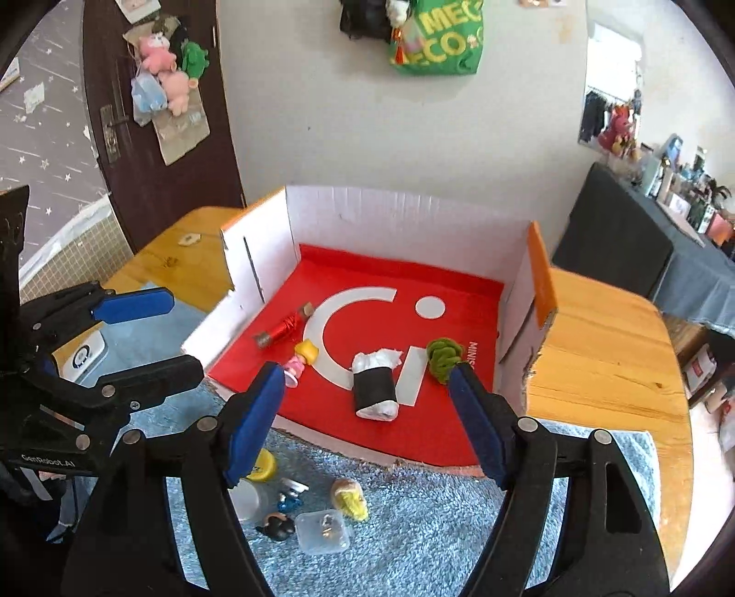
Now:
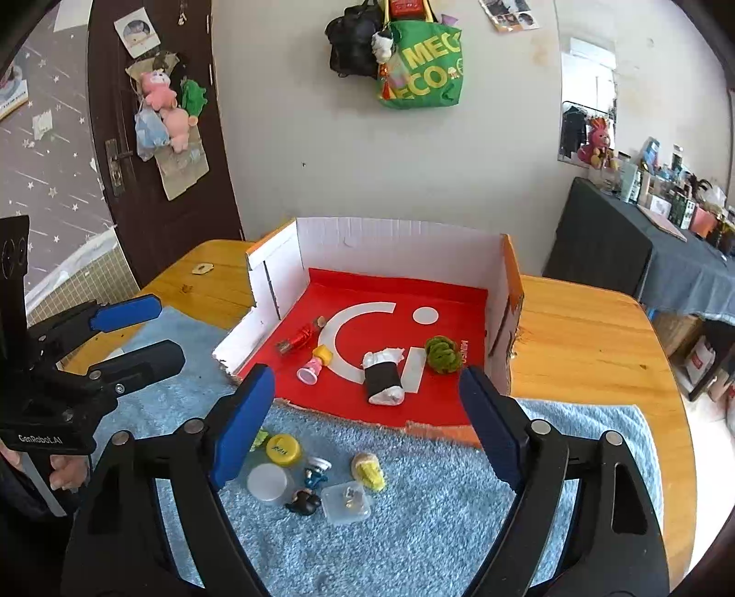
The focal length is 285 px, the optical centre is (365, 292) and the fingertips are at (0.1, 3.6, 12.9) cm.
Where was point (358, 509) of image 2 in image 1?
[335, 539]
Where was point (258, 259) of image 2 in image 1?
[237, 235]
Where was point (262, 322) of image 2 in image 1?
[242, 307]
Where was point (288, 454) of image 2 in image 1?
[261, 471]
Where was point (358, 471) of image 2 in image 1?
[338, 499]
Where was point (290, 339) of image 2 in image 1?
[271, 330]
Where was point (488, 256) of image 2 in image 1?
[508, 244]
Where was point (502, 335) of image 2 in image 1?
[519, 344]
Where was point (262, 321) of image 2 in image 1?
[242, 306]
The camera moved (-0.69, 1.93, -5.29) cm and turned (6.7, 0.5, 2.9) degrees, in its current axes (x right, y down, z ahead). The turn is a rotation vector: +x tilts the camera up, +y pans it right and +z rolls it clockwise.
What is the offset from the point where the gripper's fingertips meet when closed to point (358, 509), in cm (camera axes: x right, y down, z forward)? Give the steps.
Same point in image 1: (335, 539)
Lens distortion: too large to triangulate
Estimated depth ≈ 16.5 cm
Right of the camera ≈ -0.5 cm
Down from the camera ≈ 16.1 cm
From the fingertips = (right, down, depth) - fingertips = (-0.5, 16.1, 16.5) - (0.1, 3.6, 12.9) = (-0.6, 12.5, 3.6) cm
Between the fingers? no
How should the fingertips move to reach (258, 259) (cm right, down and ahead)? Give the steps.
Same point in image 1: (237, 235)
Lens distortion: too large to triangulate
Estimated depth ≈ 31.0 cm
Right of the camera ≈ -12.2 cm
Down from the camera ≈ -3.8 cm
From the fingertips = (right, down, depth) - fingertips = (-12.2, -3.8, 31.0) - (0.1, 3.6, 12.9) = (-12.3, -7.4, 18.1) cm
Between the fingers? no
